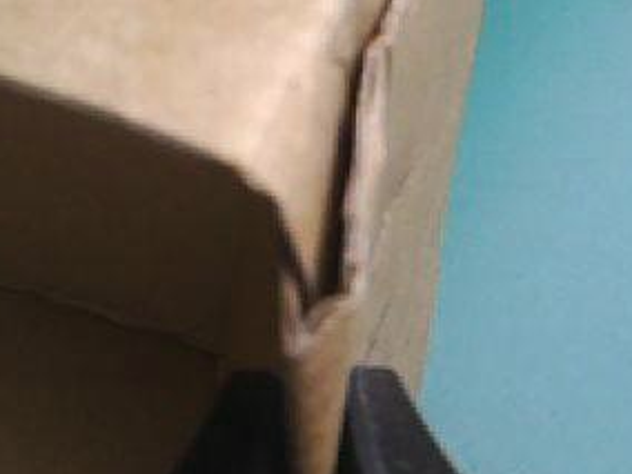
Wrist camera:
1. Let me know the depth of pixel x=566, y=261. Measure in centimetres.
35.9 cm
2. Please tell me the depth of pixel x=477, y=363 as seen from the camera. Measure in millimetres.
338 mm
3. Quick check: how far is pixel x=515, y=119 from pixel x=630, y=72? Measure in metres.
0.052 m
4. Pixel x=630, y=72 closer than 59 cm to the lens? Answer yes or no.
yes
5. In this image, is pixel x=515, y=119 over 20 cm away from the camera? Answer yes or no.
yes
